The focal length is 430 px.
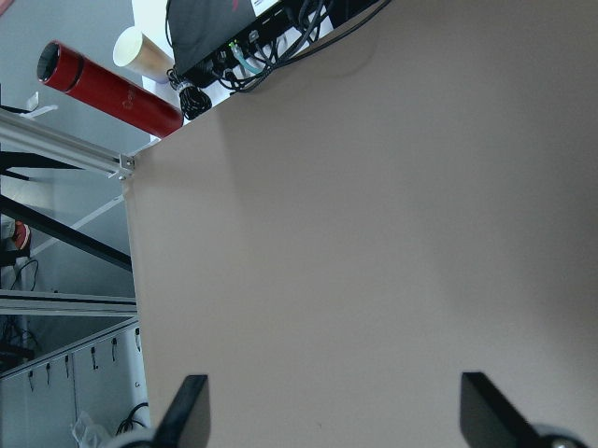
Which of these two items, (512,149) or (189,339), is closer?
(512,149)

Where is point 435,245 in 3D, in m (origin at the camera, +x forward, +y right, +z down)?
(0.451, 0.141, 0.020)

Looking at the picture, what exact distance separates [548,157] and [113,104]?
0.564m

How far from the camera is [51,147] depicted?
2.014ft

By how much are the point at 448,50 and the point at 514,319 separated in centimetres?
30.5

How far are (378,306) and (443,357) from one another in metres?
0.082

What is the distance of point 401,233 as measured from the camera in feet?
1.552

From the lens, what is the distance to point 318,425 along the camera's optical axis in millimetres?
467

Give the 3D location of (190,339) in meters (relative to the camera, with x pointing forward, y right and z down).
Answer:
(0.590, -0.148, 0.153)

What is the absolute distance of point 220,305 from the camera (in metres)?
0.579

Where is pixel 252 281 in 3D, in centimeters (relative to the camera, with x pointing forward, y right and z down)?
(56.0, -6.0, 7.1)

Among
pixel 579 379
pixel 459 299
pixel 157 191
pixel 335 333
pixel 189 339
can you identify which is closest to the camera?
pixel 579 379

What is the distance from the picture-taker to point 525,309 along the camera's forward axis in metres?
0.395

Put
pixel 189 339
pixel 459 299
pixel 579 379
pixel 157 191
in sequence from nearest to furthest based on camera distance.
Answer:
pixel 579 379
pixel 459 299
pixel 189 339
pixel 157 191

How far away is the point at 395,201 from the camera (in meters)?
0.485

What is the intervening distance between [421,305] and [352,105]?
25.8cm

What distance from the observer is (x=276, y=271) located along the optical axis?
54.6 cm

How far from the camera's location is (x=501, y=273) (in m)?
0.414

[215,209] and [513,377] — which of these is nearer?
[513,377]

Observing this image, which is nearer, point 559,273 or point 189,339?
point 559,273

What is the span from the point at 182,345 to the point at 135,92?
377 millimetres

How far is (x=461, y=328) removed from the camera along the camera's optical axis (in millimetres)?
420

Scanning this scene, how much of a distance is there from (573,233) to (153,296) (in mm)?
537
